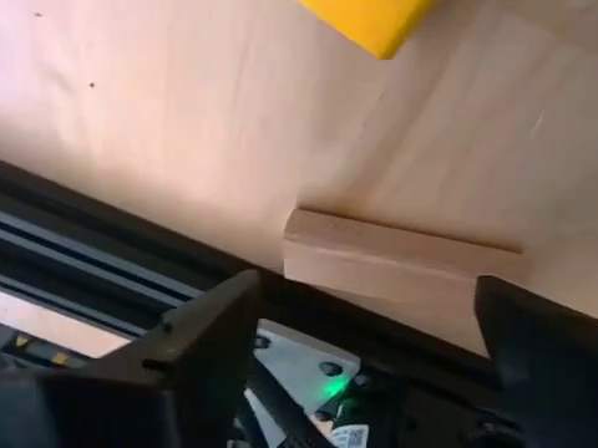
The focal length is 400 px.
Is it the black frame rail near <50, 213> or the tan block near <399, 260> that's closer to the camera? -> Should be the tan block.
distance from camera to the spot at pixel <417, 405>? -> It's about 0.144m away.
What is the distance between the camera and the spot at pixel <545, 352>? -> Its depth is about 0.074m.
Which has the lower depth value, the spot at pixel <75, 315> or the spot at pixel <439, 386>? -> The nearer one is the spot at pixel <439, 386>.
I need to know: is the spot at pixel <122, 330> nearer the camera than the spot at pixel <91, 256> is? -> No
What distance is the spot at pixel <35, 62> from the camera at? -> About 0.131m.
